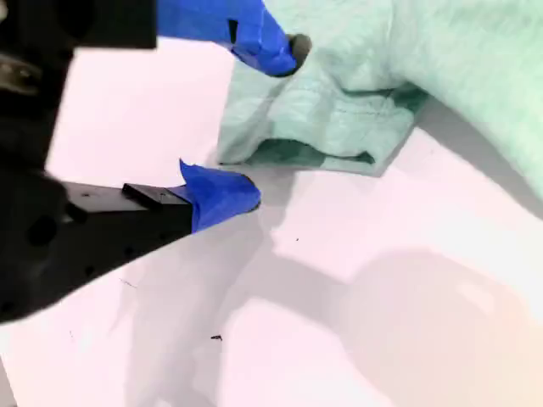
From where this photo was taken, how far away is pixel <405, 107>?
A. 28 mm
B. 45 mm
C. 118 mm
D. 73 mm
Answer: C.
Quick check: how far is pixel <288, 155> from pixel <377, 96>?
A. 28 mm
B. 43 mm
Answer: B.
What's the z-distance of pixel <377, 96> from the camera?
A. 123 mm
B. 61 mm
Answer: A.
